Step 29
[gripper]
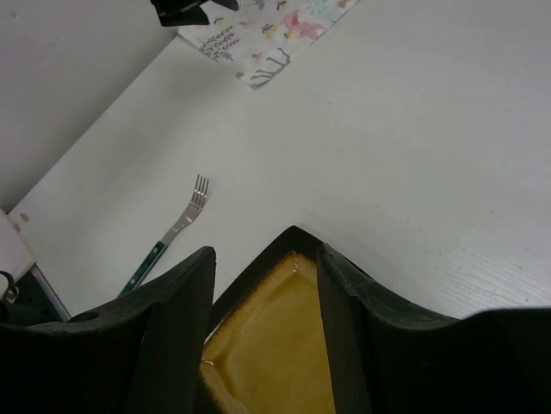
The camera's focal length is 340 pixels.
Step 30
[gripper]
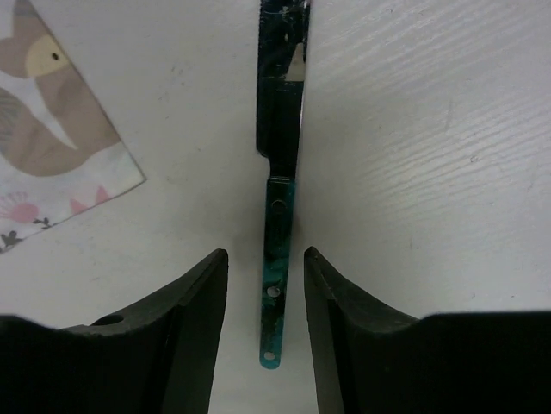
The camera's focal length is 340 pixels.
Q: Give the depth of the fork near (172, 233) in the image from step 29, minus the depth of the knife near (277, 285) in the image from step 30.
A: 10.7 inches
